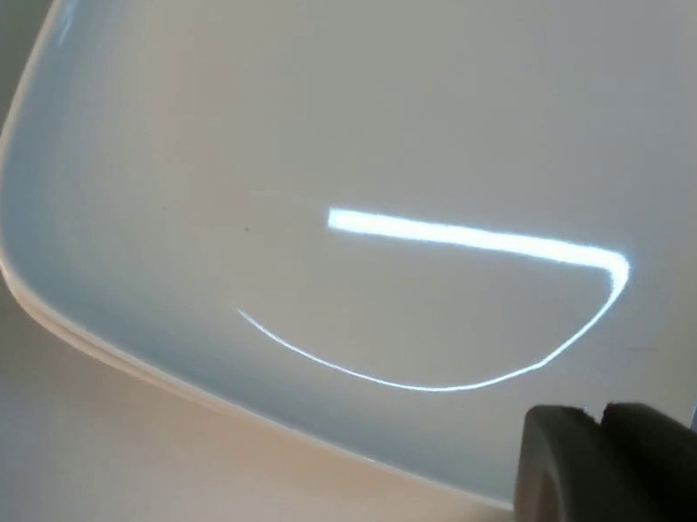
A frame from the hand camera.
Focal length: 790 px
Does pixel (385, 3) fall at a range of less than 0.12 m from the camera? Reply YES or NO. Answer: NO
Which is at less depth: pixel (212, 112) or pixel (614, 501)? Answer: Pixel (614, 501) is nearer the lens.
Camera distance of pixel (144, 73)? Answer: 0.235 m, roughly.
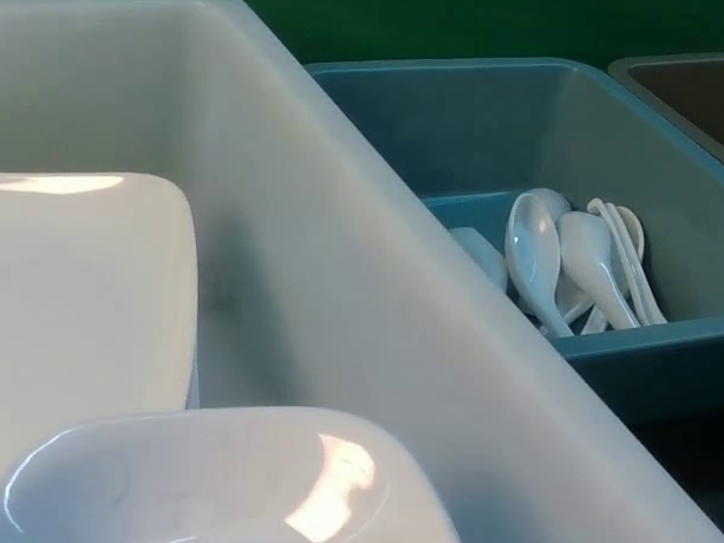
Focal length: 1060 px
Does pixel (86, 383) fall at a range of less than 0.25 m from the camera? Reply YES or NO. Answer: NO
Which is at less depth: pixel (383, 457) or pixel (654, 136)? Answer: Pixel (383, 457) is nearer the lens.
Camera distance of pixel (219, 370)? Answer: 0.547 m, roughly.
